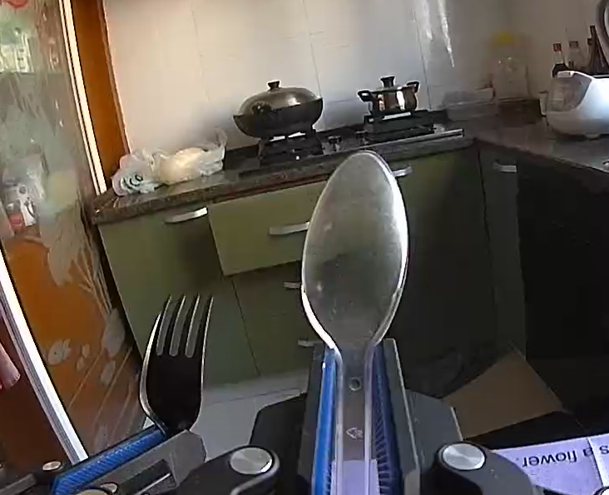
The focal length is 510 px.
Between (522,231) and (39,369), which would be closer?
(39,369)

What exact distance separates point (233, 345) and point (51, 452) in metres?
0.74

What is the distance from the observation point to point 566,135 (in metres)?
1.26

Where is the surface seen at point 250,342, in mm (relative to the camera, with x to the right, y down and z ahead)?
(-188, 324, 1733)

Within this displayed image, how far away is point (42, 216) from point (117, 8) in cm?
107.3

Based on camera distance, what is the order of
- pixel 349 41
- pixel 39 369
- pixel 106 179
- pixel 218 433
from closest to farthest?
pixel 39 369 < pixel 218 433 < pixel 106 179 < pixel 349 41

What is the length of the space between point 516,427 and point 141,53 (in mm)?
1937

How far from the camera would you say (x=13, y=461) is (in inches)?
48.54

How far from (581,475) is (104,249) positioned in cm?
163.4

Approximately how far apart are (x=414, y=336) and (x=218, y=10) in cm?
147.8

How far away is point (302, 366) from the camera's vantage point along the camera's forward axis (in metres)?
1.78

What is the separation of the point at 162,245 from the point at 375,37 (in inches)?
46.90

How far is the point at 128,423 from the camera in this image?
60.49 inches

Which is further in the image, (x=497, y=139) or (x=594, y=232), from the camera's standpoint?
(x=497, y=139)

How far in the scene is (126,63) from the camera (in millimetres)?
1938

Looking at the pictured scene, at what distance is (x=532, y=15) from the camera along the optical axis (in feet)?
5.89

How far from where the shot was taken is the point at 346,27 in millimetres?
1951

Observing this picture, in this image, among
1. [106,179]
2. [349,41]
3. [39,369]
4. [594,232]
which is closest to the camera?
[594,232]

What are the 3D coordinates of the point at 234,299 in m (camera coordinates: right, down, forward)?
(-0.231, 0.168, 1.668)

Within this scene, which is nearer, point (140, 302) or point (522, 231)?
point (522, 231)

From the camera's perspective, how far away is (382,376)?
10.4 cm

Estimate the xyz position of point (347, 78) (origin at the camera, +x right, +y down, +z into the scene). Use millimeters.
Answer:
(168, -687, 2008)

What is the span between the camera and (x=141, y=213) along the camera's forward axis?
5.115 feet
